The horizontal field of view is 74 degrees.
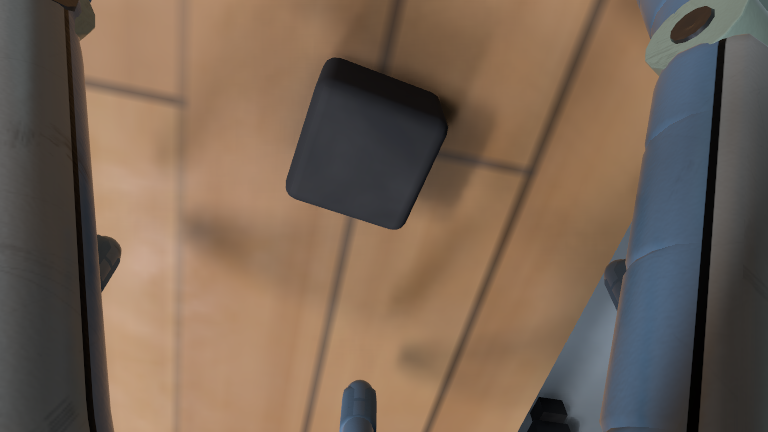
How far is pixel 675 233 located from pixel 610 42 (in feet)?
0.509

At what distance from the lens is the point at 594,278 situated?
0.772ft

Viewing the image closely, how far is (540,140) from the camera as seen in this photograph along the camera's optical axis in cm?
20.1

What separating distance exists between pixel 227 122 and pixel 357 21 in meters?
0.063

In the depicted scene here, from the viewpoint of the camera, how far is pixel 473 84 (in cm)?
18.9

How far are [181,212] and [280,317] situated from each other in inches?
2.72

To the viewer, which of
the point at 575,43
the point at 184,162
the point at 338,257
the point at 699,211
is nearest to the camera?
the point at 699,211

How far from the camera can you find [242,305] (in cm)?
24.3

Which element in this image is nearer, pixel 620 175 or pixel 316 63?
pixel 316 63

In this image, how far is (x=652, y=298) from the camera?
0.157ft

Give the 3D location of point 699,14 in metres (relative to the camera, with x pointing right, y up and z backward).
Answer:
(0.041, 0.026, -0.067)

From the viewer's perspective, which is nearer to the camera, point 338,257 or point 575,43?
point 575,43

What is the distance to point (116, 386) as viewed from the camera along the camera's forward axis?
0.271 m

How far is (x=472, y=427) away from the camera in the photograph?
289mm

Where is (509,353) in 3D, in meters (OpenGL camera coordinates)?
(0.064, -0.070, -0.260)

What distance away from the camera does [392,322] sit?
0.815 feet

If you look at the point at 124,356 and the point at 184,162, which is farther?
the point at 124,356

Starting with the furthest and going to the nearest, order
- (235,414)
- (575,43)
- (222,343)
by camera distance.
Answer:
(235,414), (222,343), (575,43)

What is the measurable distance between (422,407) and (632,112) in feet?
0.602

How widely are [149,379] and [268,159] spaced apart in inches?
5.81

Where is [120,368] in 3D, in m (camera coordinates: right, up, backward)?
(-0.136, -0.079, -0.264)

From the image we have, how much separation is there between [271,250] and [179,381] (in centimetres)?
10.2

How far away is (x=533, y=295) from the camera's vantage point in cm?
24.0
